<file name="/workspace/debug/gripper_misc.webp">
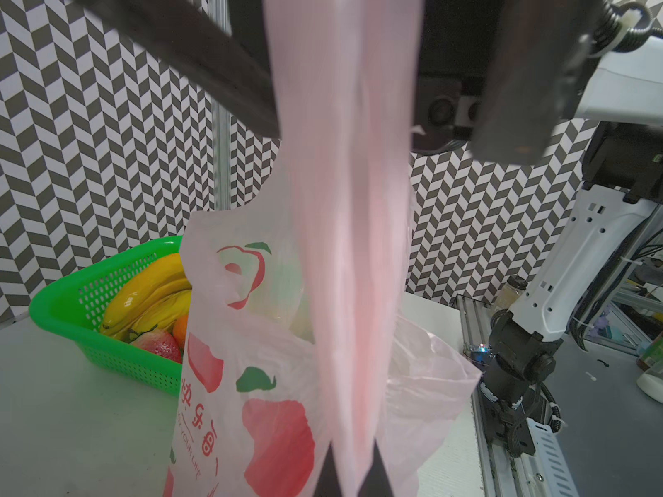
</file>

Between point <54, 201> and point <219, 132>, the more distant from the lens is point <219, 132>.
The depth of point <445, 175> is 63.9 cm.
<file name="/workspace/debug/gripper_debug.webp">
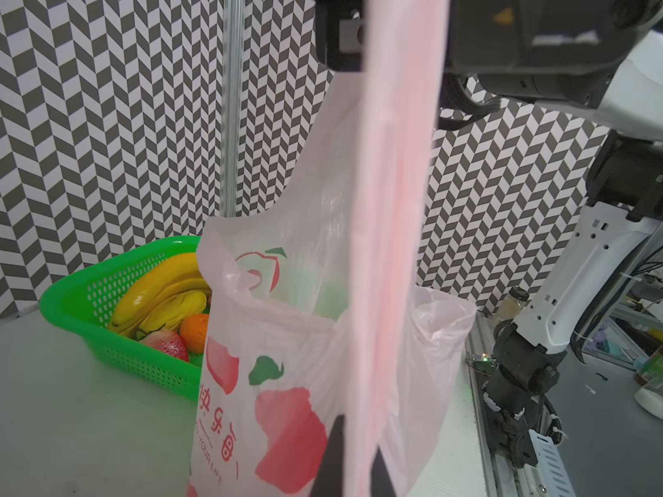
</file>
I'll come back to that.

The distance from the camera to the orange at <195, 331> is 40.6 cm.
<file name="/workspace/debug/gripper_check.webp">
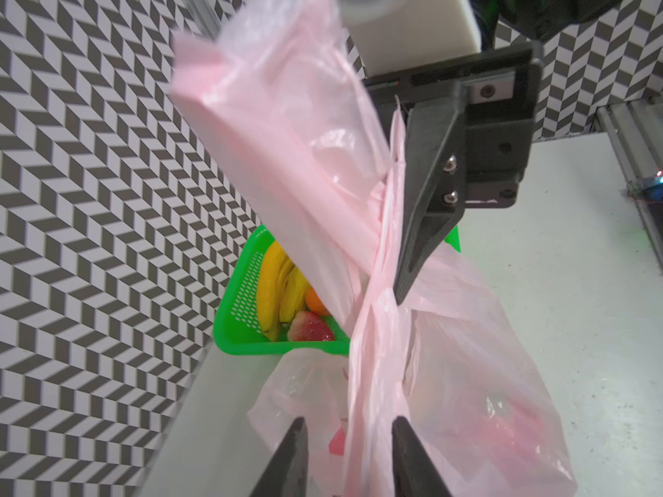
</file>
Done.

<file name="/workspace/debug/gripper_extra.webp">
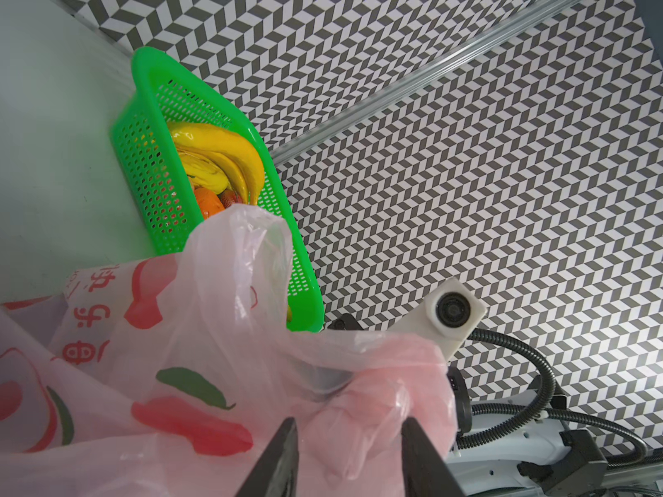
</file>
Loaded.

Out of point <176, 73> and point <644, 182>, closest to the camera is point <176, 73>.
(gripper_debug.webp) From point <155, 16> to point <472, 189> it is 68.7 cm.
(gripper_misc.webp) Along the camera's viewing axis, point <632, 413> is 46.9 cm out.
